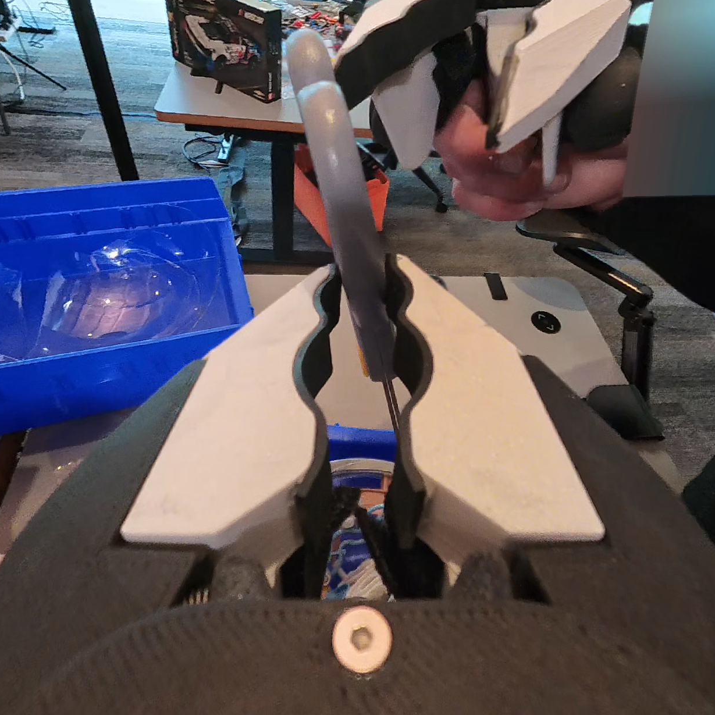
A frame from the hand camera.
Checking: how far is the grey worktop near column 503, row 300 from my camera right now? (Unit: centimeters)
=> ~56.1 centimeters
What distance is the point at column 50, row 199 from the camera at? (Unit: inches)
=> ~17.6 inches
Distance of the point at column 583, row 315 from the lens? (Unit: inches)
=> ~22.1 inches
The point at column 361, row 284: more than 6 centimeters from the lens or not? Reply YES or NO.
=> YES
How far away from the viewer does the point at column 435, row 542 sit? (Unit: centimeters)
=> ~7.5 centimeters
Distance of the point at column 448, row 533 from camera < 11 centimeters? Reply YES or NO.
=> YES
